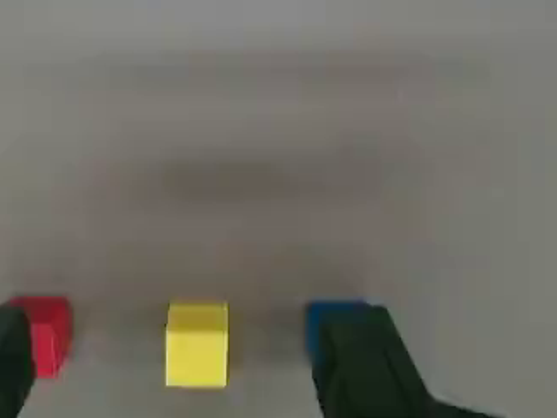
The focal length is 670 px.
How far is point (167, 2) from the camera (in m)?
0.507
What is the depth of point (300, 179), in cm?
54.1
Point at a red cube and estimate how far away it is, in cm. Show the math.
Position in the image: (45, 333)
Edge pixels: (37, 296), (62, 368)
Span in pixels = sqrt((62 - 37)^2 + (368 - 296)^2) = 76 px
Real span ≈ 6.1 cm
Distance from the camera = focal length * real span / span in pixels = 670 * 6.1 / 76 = 53.8 cm
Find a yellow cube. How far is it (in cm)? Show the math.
Position in the image: (194, 346)
Edge pixels: (197, 304), (197, 388)
Span in pixels = 388 - 304 = 84 px
Real span ≈ 6.5 cm
Distance from the camera = focal length * real span / span in pixels = 670 * 6.5 / 84 = 51.8 cm
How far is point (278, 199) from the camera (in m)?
0.546
